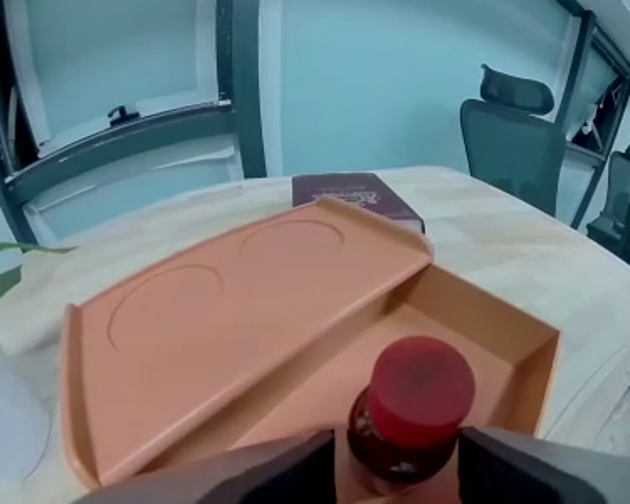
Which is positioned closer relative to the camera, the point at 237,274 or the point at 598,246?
the point at 237,274

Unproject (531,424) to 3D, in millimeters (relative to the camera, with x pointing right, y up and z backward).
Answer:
(103, -84, -75)

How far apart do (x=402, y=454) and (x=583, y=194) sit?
2.741 m

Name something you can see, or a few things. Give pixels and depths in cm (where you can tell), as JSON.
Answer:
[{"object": "small bottle", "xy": [409, 383]}, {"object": "orange box", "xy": [506, 345], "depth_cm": 14.8}]

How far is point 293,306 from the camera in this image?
0.494 feet

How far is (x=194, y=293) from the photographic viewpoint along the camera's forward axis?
0.171 meters

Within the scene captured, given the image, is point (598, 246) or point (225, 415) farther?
point (598, 246)

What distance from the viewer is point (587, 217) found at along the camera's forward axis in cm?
147.5

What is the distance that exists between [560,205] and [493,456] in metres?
2.432

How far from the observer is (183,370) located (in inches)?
4.71

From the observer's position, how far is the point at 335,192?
39.4 cm

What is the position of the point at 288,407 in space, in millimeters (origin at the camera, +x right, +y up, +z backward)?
(-23, -101, -154)

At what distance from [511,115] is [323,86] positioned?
687 mm

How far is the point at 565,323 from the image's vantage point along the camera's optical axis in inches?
6.94

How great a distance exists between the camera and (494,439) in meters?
0.063

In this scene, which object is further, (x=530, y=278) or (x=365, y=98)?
(x=365, y=98)

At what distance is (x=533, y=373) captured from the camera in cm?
11.3

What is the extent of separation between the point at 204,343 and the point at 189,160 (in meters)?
0.925
